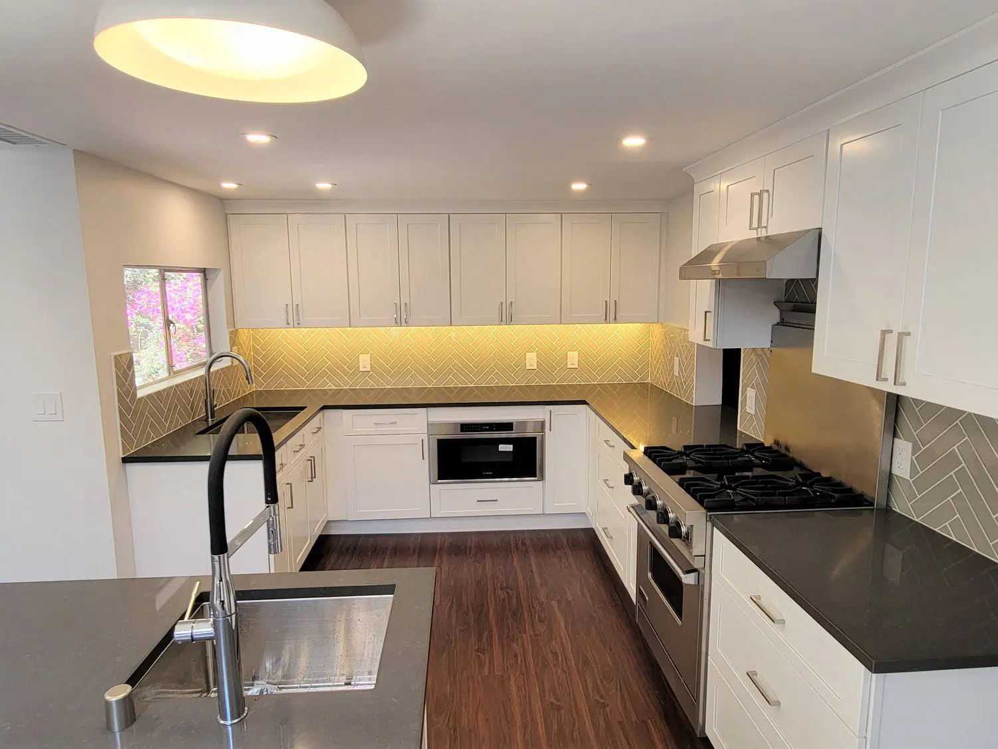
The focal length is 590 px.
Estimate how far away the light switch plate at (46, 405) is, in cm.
254.9
